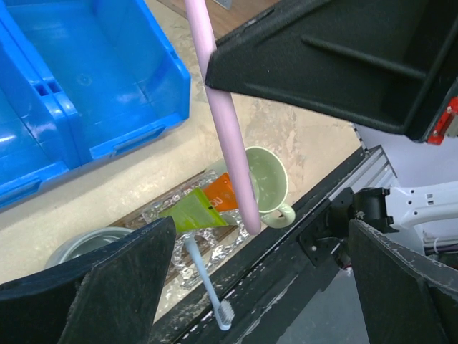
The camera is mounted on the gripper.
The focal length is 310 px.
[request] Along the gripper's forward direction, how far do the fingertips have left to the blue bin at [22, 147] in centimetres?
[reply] Approx. 17.8 centimetres.
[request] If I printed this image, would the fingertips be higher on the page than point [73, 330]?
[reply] Yes.
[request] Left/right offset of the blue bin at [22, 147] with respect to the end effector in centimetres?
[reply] Estimate: 28.6 centimetres left.
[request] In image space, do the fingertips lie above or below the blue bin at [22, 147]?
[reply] The fingertips appear below the blue bin at [22, 147] in the camera image.
